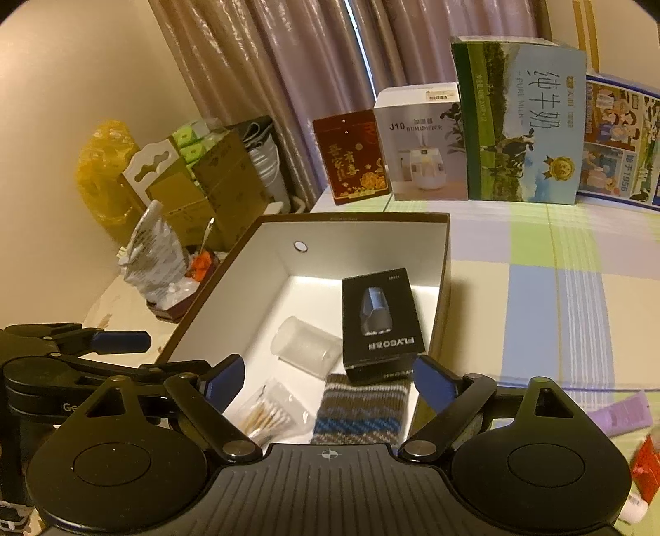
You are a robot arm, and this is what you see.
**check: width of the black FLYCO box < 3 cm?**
No.

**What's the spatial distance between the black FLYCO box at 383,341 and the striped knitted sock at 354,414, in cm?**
8 cm or so.

